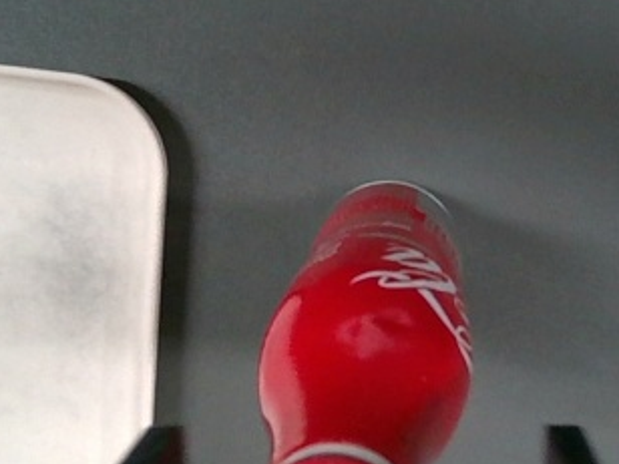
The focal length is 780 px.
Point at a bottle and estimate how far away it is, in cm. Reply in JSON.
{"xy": [364, 358], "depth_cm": 15.5}
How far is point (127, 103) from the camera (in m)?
0.276
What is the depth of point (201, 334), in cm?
30.0
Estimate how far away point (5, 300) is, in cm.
29.8
